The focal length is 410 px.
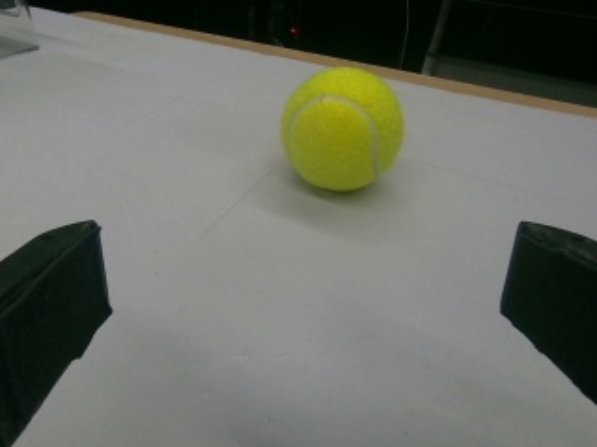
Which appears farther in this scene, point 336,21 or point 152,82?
point 336,21

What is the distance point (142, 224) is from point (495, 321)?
169 millimetres

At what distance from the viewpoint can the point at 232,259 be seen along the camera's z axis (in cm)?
18.9

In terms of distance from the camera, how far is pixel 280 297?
17.4cm

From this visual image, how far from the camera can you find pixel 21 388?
0.06 meters

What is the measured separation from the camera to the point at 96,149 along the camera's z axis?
10.02 inches

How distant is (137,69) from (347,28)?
1417mm

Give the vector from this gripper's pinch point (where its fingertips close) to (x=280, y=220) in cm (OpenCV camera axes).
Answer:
(-1.0, -0.8, 10.1)

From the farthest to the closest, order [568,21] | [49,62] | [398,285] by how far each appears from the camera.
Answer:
1. [568,21]
2. [49,62]
3. [398,285]

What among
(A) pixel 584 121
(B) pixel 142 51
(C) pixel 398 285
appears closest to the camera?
(C) pixel 398 285

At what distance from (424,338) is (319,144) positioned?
3.98 inches

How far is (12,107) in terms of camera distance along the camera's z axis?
0.966 feet

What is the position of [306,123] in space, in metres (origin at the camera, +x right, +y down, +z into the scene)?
(0.004, -0.049, 0.201)

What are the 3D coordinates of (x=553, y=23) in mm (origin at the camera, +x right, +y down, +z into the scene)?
(777, -616, 1293)

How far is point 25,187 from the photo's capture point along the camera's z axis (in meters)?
0.22

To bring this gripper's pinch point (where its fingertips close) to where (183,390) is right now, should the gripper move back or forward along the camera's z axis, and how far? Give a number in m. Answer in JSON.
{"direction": "forward", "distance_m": 0.024}

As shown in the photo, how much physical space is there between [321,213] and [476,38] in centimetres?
145.0

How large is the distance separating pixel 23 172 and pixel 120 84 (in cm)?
14.7

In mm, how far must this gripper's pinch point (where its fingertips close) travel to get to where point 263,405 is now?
61

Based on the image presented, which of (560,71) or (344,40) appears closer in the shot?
(560,71)

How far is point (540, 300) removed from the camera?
0.09 metres

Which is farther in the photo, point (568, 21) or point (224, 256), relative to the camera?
point (568, 21)

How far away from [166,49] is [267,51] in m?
0.11

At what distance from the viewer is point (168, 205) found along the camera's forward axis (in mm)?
216

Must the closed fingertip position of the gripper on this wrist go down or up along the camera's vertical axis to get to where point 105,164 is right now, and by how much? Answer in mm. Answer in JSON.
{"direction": "up", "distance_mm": 43}

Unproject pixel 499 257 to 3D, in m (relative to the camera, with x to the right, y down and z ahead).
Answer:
(0.099, 0.017, 0.207)

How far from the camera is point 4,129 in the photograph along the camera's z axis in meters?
0.27
